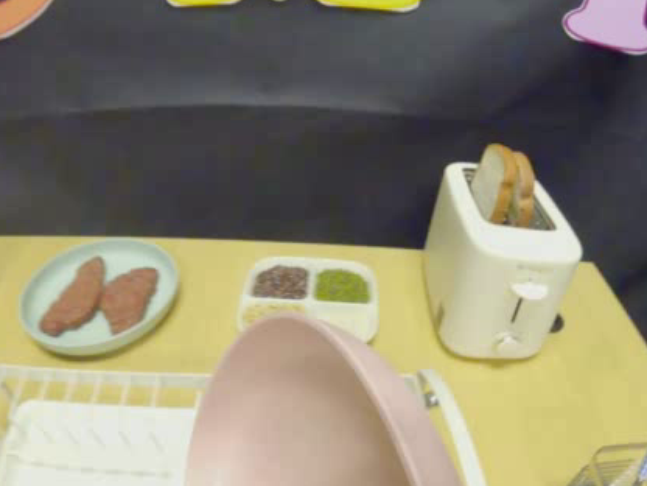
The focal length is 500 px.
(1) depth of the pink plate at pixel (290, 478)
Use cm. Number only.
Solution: 21.4
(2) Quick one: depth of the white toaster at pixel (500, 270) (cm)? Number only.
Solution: 46.1
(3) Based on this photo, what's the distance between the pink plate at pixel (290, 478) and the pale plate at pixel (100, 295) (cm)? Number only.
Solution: 48.2
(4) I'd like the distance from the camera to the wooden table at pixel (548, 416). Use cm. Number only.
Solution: 45.2
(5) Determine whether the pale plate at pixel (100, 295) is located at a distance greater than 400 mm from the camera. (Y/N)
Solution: Y
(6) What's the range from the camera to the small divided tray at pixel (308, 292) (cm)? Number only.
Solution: 61.9
